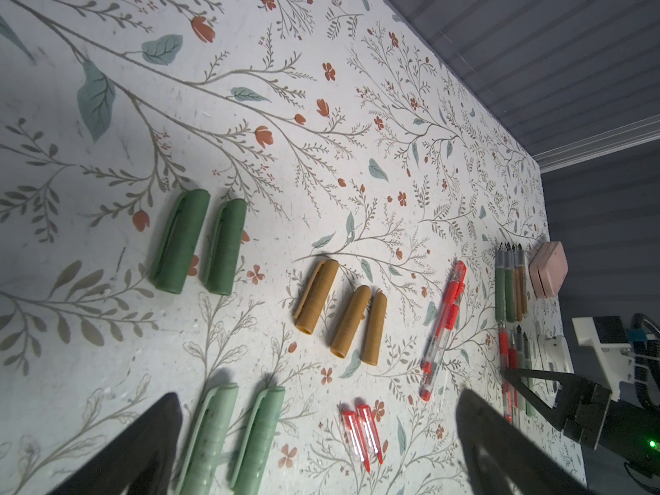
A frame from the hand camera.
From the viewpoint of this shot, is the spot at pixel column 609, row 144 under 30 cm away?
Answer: No
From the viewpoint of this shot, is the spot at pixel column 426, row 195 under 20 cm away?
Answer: No
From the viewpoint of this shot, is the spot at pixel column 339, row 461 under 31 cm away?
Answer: Yes
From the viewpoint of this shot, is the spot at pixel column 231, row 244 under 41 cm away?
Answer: Yes
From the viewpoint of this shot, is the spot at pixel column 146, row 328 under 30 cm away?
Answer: Yes
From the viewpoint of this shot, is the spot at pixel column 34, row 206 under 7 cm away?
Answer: No
